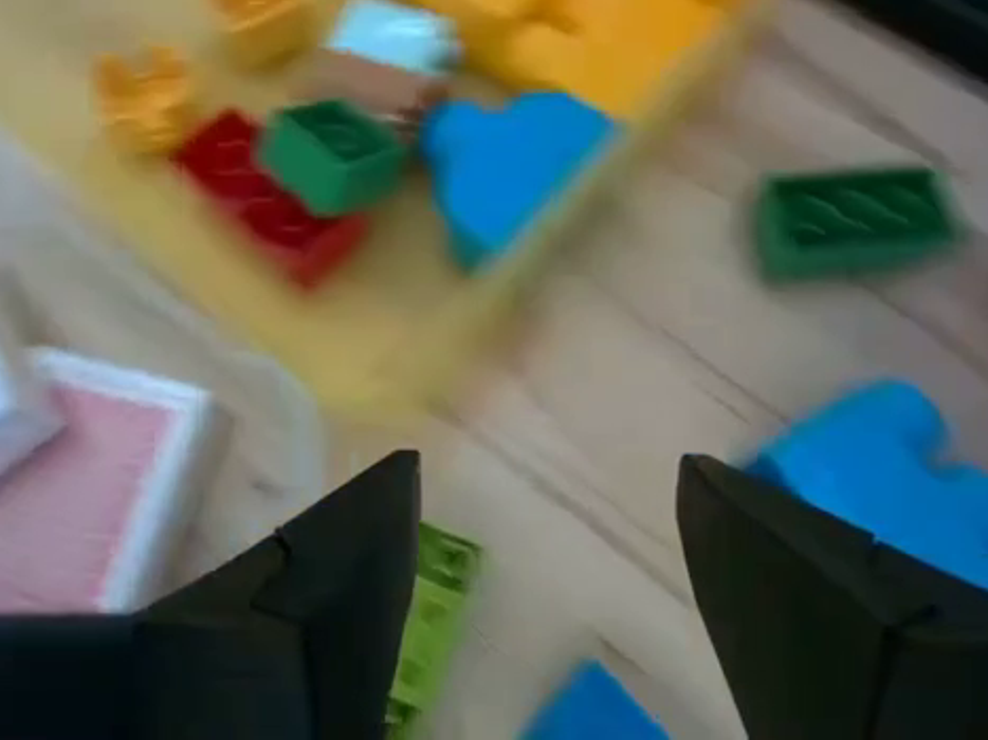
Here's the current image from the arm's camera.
| jaw alignment to the green brick at 333,155 | Left 2.3in; up 1.6in. |
| the green brick at 333,155 ahead of fingertips along the gripper's pointing direction | 5.0in. |
